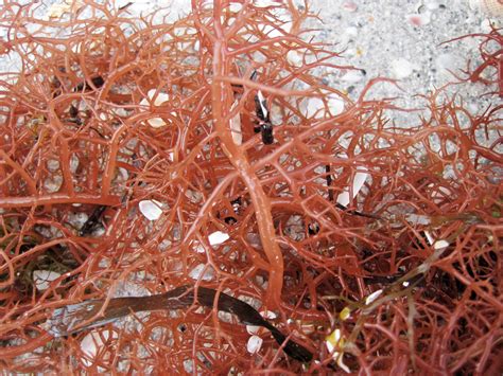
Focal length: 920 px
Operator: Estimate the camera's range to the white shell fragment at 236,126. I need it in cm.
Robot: 34.0 cm
